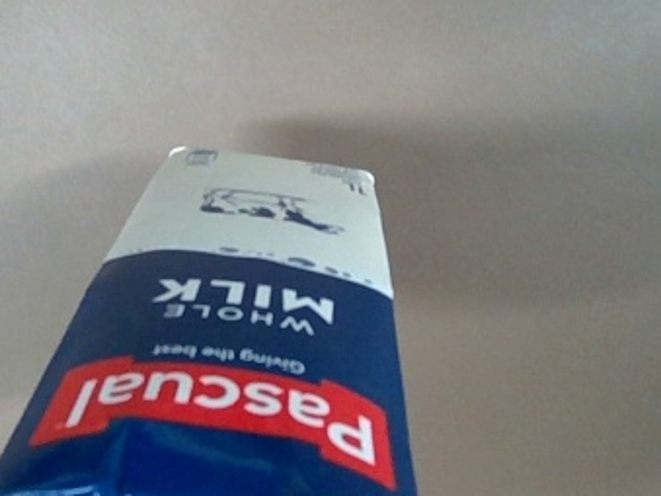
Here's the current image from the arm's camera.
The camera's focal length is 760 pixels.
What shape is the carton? It is a tall rectangular box.
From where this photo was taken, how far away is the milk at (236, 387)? I'd estimate 0.111 m.
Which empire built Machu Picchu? The Inca Empire
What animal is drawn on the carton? A cow
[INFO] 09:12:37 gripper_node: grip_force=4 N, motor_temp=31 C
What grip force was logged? 4 N
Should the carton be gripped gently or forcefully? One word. Gently
